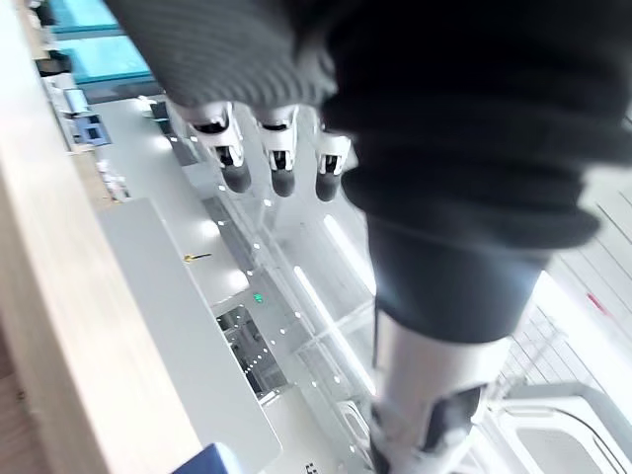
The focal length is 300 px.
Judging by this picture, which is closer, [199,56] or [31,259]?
[199,56]

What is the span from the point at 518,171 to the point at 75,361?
0.547ft

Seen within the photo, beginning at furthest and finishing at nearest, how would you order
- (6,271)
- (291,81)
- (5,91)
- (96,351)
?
(5,91)
(96,351)
(6,271)
(291,81)

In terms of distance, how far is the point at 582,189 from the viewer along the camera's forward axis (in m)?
0.046

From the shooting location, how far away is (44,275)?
135 mm

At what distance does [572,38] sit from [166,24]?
0.066 meters

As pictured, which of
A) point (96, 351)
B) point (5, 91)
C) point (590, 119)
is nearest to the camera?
point (590, 119)

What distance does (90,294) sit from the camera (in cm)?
20.2

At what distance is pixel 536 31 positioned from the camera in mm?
38

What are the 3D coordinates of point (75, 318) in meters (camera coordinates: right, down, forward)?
(-0.125, 0.037, 0.150)

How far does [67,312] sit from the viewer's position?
144mm

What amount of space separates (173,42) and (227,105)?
3.0 cm

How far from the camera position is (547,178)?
45 millimetres

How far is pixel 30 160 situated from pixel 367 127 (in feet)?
0.881

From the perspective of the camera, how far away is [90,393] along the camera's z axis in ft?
0.320

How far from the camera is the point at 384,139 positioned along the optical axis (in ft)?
0.163

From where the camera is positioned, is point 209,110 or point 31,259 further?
point 31,259

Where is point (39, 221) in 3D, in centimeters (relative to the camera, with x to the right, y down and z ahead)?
(-15.3, -1.2, 16.0)

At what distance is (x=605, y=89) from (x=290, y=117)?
96 mm

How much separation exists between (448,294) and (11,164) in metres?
0.217

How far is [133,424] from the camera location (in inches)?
4.93

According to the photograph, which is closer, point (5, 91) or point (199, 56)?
point (199, 56)

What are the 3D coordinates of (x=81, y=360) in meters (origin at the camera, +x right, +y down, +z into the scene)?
(-0.107, 0.051, 0.132)
